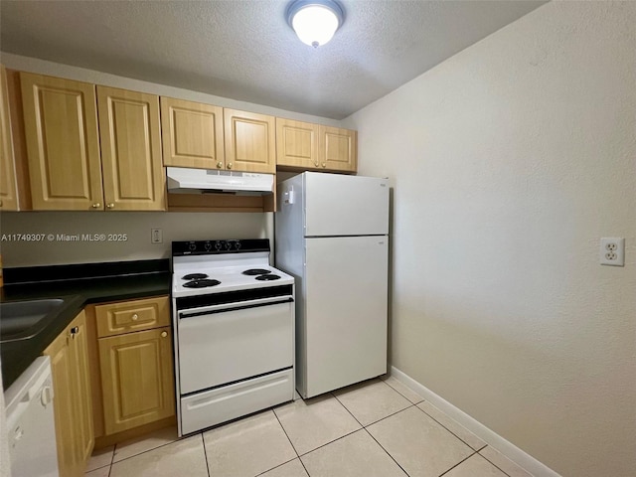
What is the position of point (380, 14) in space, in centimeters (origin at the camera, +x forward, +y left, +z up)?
(140, -31, 111)

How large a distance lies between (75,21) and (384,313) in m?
2.61

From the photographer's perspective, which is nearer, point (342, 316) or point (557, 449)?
point (557, 449)

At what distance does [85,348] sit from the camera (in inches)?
59.3

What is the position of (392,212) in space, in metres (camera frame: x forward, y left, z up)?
(2.33, -0.61, 0.22)

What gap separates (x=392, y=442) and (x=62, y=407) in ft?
5.46

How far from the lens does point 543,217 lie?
141cm

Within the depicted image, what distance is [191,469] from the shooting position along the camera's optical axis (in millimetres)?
1505

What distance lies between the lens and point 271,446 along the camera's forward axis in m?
1.65

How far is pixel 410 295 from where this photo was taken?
2.18 meters

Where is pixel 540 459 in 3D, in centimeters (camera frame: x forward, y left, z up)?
(145, -114, -113)

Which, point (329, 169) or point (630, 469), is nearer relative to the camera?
point (630, 469)

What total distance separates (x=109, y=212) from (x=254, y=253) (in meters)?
1.09

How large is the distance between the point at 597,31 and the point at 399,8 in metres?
0.84

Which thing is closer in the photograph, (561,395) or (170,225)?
(561,395)

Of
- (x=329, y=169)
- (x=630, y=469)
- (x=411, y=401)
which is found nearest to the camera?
(x=630, y=469)

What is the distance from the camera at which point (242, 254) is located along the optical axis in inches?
95.2

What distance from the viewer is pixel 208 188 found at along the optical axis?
75.9 inches

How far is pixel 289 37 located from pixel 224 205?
133cm

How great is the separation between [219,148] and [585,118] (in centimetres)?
204

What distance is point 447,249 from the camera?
1.88 m

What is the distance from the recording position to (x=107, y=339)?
158cm

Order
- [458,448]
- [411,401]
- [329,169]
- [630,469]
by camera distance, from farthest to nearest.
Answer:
1. [329,169]
2. [411,401]
3. [458,448]
4. [630,469]
